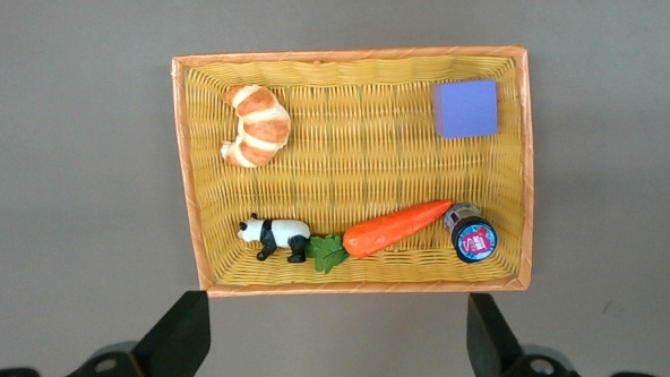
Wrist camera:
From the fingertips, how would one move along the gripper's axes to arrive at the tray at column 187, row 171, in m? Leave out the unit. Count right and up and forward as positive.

[-0.193, 0.012, 0.336]

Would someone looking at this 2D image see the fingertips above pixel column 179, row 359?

yes

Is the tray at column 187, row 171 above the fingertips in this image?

yes

